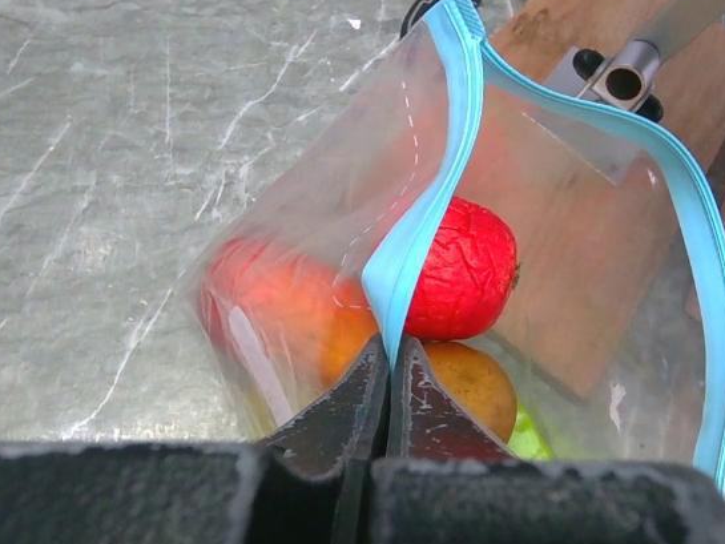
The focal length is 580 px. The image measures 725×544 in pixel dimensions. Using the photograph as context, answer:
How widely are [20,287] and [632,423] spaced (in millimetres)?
406

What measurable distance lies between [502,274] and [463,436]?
158 mm

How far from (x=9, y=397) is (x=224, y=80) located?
0.805ft

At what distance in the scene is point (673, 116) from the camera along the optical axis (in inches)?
19.44

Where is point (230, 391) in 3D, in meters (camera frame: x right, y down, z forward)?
(-0.077, 0.071, 0.350)

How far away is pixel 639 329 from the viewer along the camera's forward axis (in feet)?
1.39

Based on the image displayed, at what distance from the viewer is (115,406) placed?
1.108 ft

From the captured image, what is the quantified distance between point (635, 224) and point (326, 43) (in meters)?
0.28

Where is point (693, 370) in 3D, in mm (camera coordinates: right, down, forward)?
(258, 77, 420)

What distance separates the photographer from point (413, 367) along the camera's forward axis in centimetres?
11.5

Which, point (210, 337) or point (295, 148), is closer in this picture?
point (210, 337)

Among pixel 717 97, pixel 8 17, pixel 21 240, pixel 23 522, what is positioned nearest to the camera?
pixel 23 522

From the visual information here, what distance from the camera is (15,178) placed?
37.3cm

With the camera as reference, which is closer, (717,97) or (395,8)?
(395,8)

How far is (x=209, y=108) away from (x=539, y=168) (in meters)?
0.25

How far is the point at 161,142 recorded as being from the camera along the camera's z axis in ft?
1.31

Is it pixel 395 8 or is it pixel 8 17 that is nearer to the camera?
pixel 8 17

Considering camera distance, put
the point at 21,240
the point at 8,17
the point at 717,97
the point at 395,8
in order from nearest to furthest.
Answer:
the point at 21,240, the point at 8,17, the point at 395,8, the point at 717,97

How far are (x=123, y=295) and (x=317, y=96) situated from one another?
19.8 cm

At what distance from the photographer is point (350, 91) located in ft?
1.46

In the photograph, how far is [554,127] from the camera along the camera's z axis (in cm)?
45.6

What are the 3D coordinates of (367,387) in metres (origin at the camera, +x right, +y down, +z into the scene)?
(0.001, 0.021, 0.105)

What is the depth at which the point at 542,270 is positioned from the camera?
410 mm
